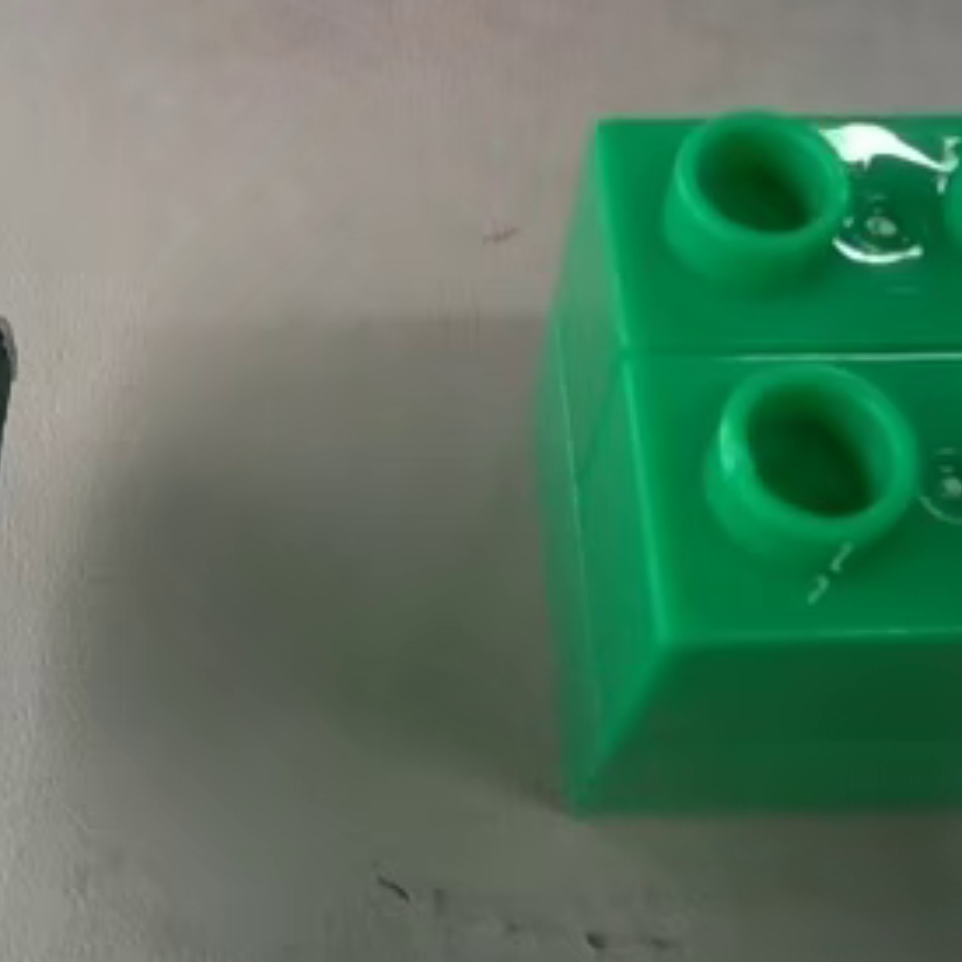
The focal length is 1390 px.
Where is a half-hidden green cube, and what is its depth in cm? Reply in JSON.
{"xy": [911, 515], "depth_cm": 7.2}
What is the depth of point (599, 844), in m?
0.09
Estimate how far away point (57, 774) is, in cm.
9.5
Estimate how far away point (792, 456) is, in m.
0.07
